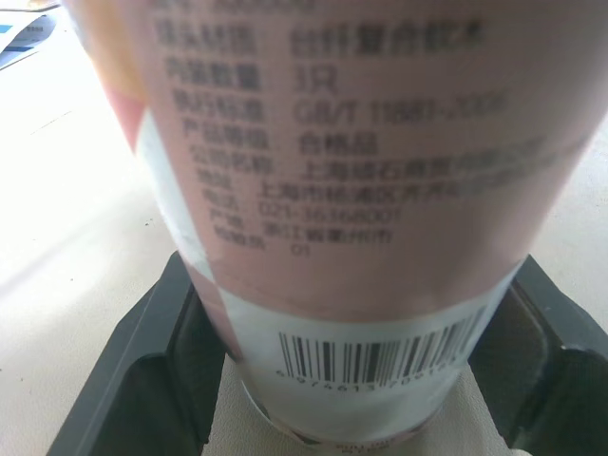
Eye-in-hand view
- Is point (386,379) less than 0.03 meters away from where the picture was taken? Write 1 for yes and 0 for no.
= 0
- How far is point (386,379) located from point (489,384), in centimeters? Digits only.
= 2.5
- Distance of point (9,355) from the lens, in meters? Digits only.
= 0.096
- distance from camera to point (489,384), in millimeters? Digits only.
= 67
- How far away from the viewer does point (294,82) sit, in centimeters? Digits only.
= 3.5
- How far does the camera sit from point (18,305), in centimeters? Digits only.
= 10.8
